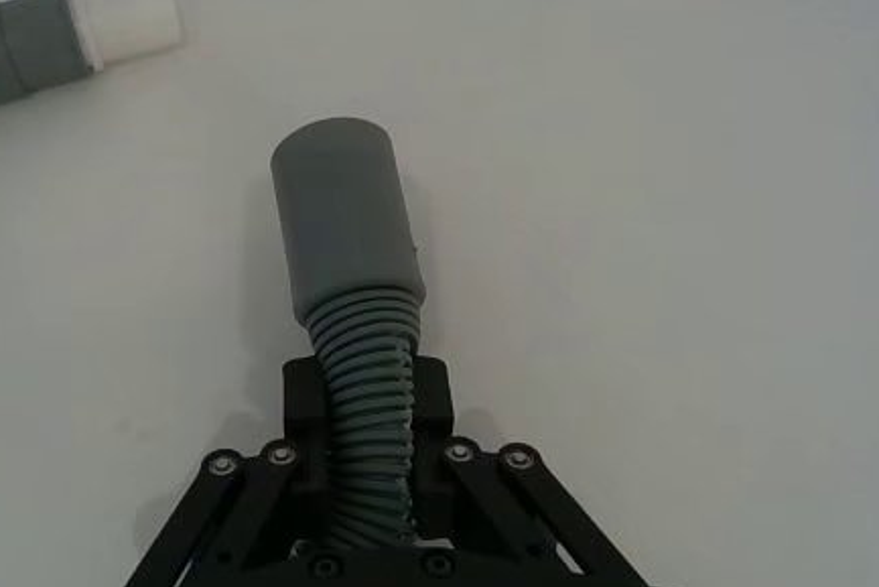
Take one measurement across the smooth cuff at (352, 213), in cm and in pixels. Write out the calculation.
Physical size ~ 2.7 cm
Edge pixels: (281, 226), (405, 205)
Size in pixels = sqrt((405 - 281)**2 + (226 - 205)**2) = 126 px
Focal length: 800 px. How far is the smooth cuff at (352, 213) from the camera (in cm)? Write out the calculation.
Depth = focal length * physical size / size in pixels = 800 * 2.7 / 126 = 17.1 cm
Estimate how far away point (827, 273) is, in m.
0.17
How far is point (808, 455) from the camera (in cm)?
15.1
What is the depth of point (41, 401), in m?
0.17
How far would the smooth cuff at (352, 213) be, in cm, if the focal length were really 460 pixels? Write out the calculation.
Depth = focal length * physical size / size in pixels = 460 * 2.7 / 126 = 9.9 cm
